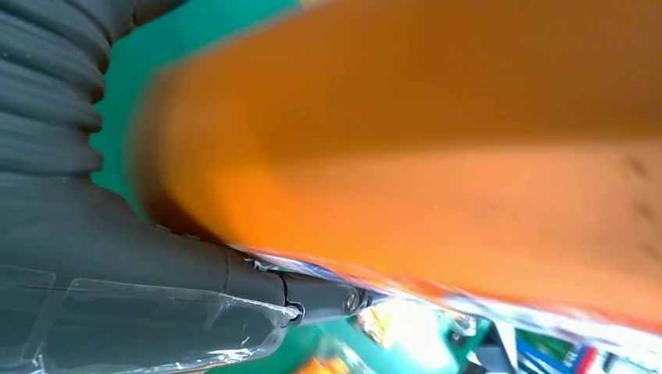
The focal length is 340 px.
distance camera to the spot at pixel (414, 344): 53.1 cm
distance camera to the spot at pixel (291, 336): 34.3 cm
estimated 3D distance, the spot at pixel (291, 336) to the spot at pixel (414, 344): 27.3 cm
